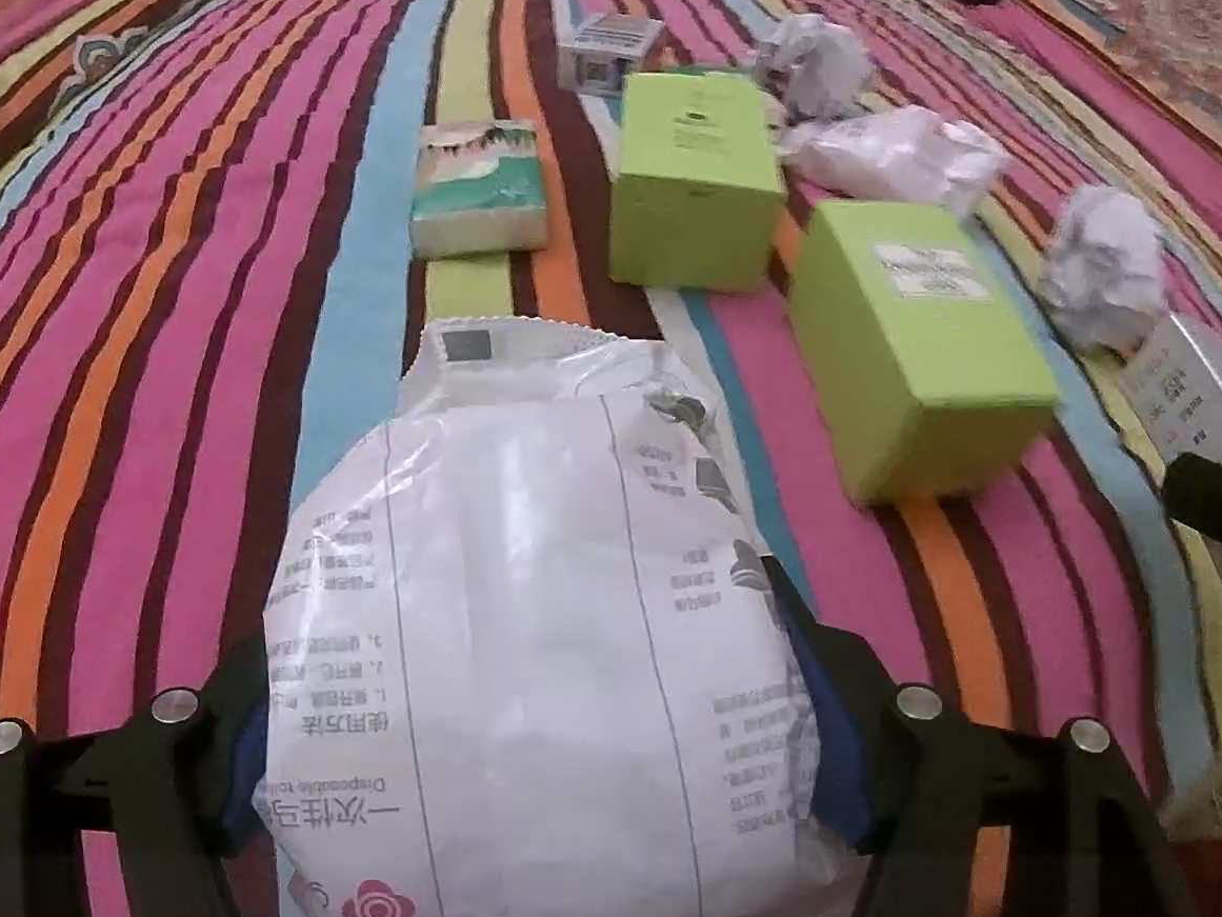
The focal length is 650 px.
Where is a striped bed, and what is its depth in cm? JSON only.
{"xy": [124, 260], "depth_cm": 24.0}
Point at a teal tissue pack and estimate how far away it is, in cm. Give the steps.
Position in the image: (483, 186)
Edges: (415, 194), (543, 183)
Span in the image = sqrt((543 - 415)^2 + (194 - 183)^2) = 128 px
Actual span: about 4.7 cm
Distance from the camera = focal length * actual span / span in the image = 650 * 4.7 / 128 = 23.9 cm
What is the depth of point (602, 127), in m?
0.30
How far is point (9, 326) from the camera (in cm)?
21.6
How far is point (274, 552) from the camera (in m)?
0.16
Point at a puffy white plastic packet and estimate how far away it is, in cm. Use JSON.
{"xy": [546, 682], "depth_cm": 7.9}
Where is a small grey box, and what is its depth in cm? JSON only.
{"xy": [608, 50], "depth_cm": 30.5}
